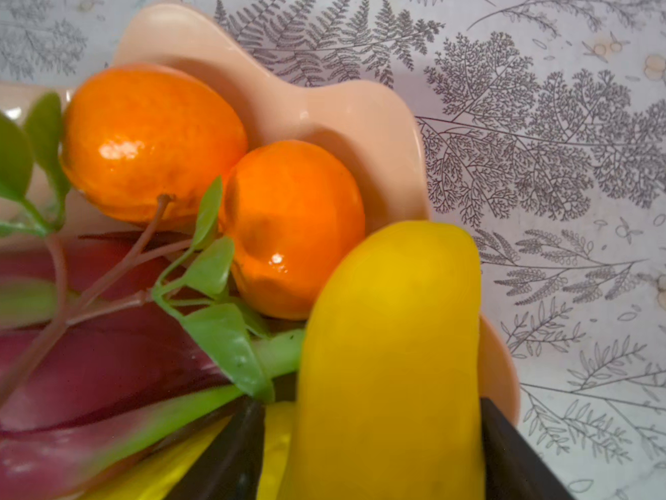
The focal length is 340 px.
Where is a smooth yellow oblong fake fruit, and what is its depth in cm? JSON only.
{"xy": [385, 471], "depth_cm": 7.2}
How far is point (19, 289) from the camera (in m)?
0.095
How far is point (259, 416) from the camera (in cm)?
9.1
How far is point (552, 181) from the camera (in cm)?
18.0
